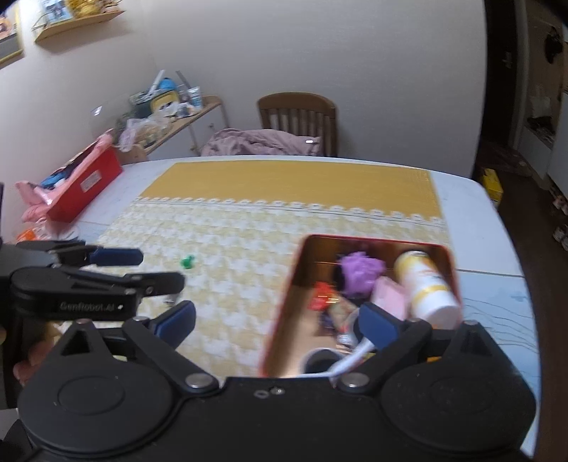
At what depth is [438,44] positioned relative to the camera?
0.703 metres

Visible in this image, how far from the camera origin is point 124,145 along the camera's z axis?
743mm

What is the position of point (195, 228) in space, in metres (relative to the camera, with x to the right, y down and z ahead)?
(-0.152, -0.026, 0.466)

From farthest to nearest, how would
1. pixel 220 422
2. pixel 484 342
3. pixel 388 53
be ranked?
1. pixel 388 53
2. pixel 484 342
3. pixel 220 422

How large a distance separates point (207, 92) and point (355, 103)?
29.49 inches

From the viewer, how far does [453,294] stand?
0.214 m

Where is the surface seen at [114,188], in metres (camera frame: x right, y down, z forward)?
(-0.517, -0.172, 0.708)

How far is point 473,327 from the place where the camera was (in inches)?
2.91

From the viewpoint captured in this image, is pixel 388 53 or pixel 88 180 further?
pixel 388 53

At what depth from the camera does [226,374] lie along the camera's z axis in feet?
0.870

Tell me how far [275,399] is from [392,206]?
1.419 feet

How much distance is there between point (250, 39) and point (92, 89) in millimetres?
730

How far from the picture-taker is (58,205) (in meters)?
0.568

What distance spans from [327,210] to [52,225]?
75.3cm

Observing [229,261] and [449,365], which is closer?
[449,365]

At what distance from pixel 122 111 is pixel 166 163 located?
52.9 centimetres

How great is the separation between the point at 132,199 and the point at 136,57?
0.943 meters

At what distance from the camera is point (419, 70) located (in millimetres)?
824

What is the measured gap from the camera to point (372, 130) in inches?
43.27

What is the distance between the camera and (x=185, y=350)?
293 millimetres

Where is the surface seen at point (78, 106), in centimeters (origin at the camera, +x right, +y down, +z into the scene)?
(-78.4, -53.3, 71.1)

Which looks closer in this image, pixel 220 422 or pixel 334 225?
pixel 220 422

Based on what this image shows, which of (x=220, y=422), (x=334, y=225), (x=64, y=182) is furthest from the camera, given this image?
(x=64, y=182)
